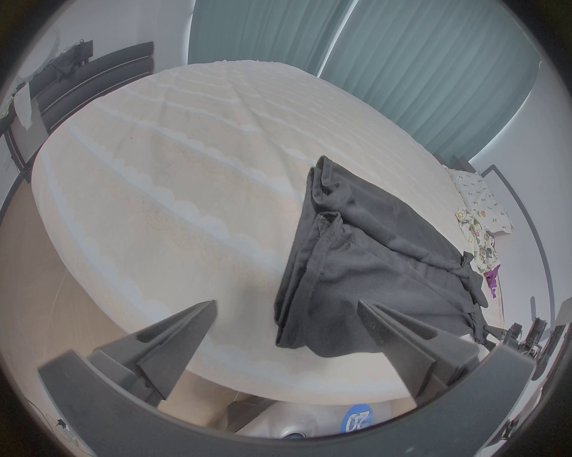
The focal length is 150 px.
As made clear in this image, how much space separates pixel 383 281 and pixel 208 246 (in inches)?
6.52

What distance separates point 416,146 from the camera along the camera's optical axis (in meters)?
0.750

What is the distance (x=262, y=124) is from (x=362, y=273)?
255 millimetres

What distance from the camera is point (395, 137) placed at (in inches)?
22.02

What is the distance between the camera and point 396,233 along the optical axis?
0.179 m

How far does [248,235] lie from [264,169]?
8.6 cm

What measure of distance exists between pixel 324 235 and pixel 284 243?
3.7 centimetres

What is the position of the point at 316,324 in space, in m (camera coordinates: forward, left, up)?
(0.105, -0.023, -0.073)

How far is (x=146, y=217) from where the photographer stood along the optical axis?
10.1cm

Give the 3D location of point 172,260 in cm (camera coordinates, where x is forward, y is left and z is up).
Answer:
(9.6, 8.2, -2.3)

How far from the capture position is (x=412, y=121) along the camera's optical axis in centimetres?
101.5

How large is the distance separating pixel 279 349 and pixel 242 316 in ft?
0.116

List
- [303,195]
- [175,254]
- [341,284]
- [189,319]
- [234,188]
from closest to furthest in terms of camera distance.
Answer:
1. [189,319]
2. [175,254]
3. [341,284]
4. [234,188]
5. [303,195]

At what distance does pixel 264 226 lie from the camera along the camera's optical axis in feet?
0.448

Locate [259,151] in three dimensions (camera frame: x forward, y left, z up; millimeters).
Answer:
(184, 33, 98)

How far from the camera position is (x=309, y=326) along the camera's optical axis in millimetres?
104

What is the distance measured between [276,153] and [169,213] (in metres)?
0.147

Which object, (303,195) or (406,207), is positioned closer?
(303,195)

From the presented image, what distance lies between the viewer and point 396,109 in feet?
3.312

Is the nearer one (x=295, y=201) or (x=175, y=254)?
(x=175, y=254)

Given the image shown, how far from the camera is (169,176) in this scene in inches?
4.98

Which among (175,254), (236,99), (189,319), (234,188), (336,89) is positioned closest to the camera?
(189,319)

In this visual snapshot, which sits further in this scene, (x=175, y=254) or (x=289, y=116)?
(x=289, y=116)
